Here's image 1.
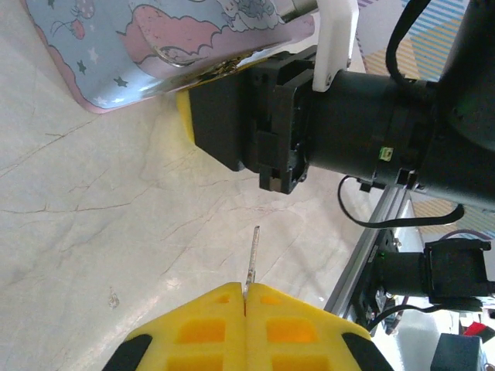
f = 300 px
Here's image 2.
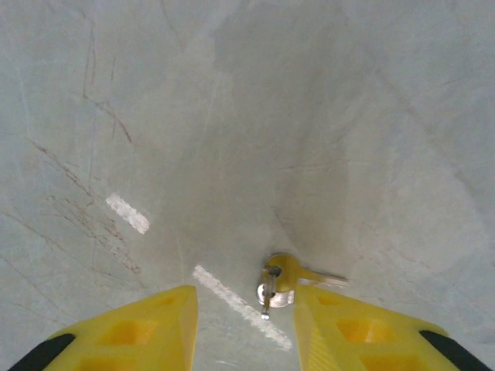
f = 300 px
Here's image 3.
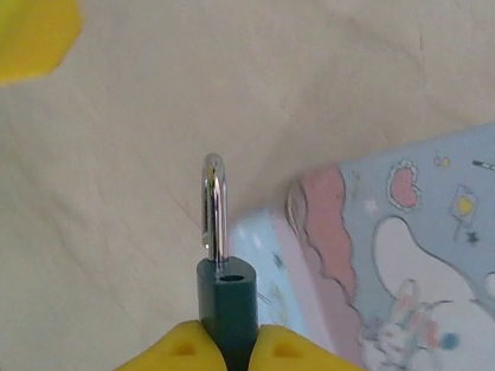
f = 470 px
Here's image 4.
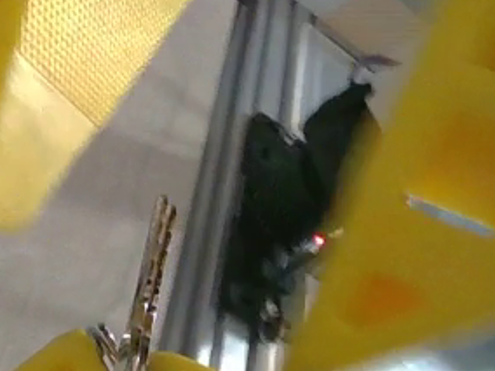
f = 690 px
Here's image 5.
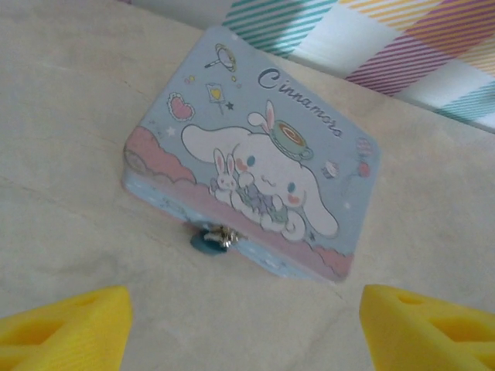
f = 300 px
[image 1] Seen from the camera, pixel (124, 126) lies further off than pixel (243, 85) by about 26 millimeters.
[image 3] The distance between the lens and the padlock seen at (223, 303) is 86 millimeters.
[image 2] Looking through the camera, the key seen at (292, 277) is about 105 millimeters away.
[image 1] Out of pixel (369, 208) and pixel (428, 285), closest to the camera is pixel (428, 285).
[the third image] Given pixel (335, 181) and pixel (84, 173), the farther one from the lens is pixel (84, 173).
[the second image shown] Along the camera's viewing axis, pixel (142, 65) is 85 millimeters out.
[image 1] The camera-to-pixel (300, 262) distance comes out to 315 millimeters.
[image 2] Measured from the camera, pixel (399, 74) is 81 millimeters away.
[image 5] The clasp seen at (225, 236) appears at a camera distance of 214 millimeters.
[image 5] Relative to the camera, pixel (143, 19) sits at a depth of 280 millimeters.
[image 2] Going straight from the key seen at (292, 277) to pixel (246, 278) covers 17 millimeters.
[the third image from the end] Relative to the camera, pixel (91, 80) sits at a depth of 221 millimeters.
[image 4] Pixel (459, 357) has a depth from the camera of 668 millimeters.
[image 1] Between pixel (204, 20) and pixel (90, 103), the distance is 76 millimeters.
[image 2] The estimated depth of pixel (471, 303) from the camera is 107 millimeters.
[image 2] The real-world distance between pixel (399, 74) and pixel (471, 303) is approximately 86 millimeters.
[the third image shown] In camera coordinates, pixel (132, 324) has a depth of 201 millimeters.
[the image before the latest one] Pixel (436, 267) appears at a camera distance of 65 millimeters.
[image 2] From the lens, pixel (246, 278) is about 110 millimeters away.
